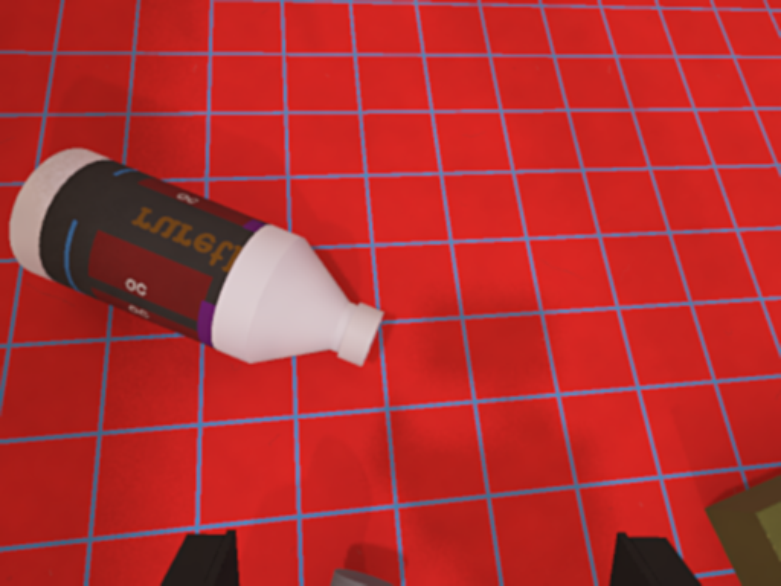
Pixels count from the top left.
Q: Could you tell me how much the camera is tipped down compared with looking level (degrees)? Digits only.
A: 69
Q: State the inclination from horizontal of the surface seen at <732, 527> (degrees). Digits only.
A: 90
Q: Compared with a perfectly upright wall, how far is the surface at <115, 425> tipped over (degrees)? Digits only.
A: 90
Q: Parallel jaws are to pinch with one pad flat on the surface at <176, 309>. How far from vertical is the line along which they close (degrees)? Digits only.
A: 55
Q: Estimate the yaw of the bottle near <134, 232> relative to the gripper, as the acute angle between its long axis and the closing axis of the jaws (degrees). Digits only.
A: 21
